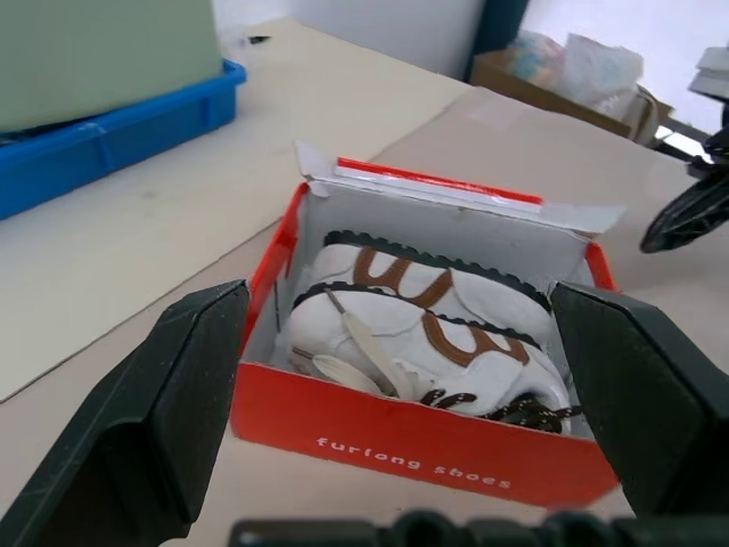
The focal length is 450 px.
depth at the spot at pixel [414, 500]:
236 millimetres
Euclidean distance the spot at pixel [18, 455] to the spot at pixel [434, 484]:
223 millimetres
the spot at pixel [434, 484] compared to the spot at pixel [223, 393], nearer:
The spot at pixel [223, 393]
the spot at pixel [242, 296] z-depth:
96 millimetres
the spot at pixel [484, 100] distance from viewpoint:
657 millimetres
